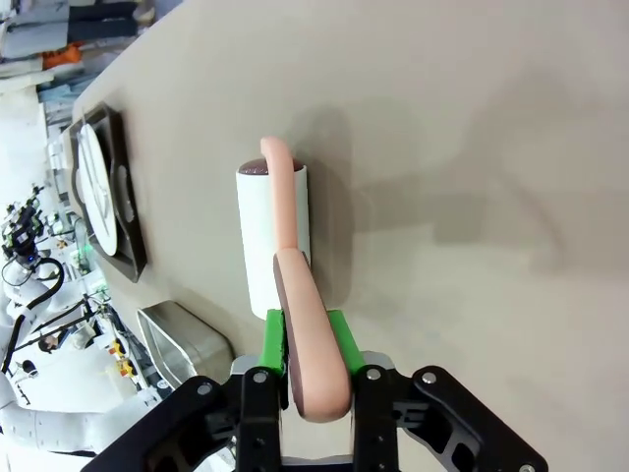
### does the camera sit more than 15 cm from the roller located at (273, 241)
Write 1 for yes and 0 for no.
1

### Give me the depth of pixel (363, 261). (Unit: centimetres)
22.3

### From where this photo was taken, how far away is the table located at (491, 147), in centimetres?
14.8

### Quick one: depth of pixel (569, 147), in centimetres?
12.2

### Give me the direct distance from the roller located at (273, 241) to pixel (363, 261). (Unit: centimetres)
6.3

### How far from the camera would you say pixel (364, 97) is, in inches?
7.3

